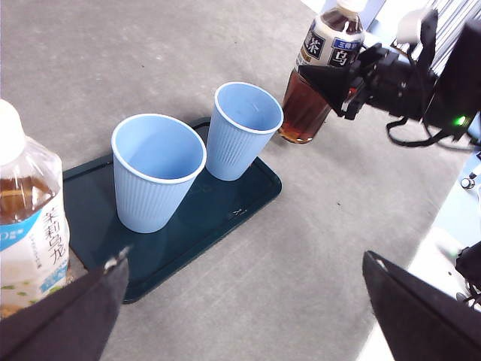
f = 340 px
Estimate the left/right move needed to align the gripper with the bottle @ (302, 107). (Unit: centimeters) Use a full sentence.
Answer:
The off-center distance of the bottle @ (302, 107) from the gripper centerline is 7.7 centimeters right.
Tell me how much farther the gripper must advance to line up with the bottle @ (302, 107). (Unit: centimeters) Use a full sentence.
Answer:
Projected onto the approach axis, the distance from the fingertips to the bottle @ (302, 107) comes to 37.7 centimeters.
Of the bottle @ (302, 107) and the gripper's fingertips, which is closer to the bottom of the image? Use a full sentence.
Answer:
The gripper's fingertips are nearer the bottom of the image than the bottle @ (302, 107).
